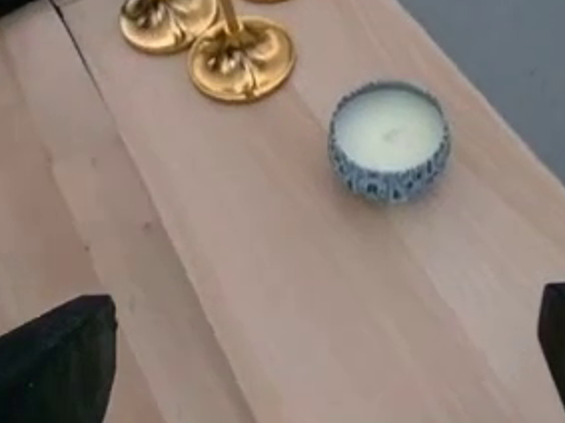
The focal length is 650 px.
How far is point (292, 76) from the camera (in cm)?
39.2
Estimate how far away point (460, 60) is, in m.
1.598
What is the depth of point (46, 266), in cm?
52.5
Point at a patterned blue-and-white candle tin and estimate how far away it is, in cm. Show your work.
Position in the image: (390, 128)
Edges: (328, 141), (450, 141)
Apparent size = 450 - 328 = 122 px
Real size: about 6.0 cm
Depth = focal length * real size / apparent size = 650 * 6.0 / 122 = 32.0 cm
